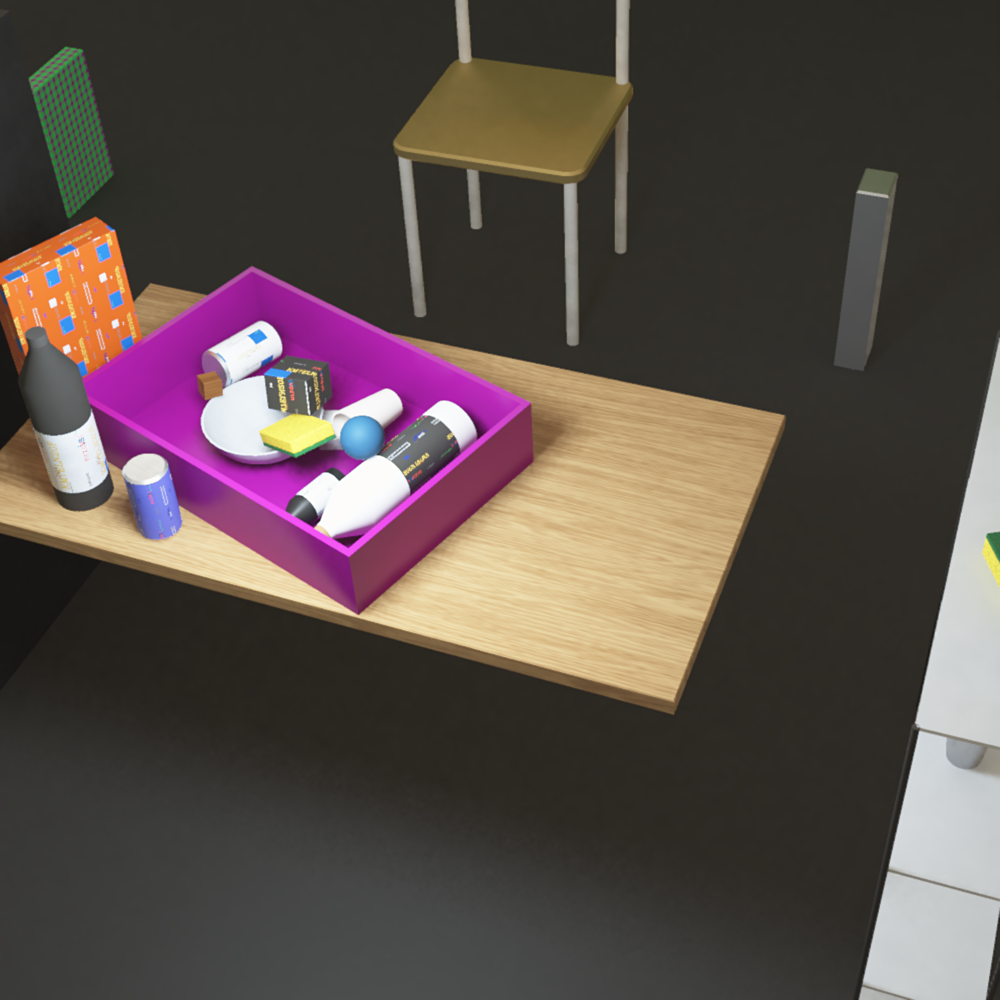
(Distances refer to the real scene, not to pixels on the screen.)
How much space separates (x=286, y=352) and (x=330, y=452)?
0.27 metres

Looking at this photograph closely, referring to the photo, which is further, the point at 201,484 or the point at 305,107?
the point at 305,107

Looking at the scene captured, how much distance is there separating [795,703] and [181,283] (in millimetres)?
1893

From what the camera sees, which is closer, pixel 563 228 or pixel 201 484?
pixel 201 484

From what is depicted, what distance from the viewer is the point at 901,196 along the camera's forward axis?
13.105ft

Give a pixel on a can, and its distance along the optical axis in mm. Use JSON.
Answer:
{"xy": [243, 353], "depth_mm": 2511}

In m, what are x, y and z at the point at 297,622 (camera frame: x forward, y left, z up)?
(3.040, 0.391, -0.237)

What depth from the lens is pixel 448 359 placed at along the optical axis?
8.649ft

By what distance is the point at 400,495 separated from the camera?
7.621ft

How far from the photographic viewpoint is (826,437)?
335.3 centimetres

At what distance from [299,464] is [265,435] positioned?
87 mm

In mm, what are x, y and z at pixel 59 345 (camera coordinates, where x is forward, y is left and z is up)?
(2437, 682, 239)

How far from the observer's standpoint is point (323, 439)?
235.7 cm

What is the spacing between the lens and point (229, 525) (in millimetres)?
2333

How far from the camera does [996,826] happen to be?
6.477 ft

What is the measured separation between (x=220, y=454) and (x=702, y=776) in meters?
1.00

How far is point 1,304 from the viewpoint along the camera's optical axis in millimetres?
2360
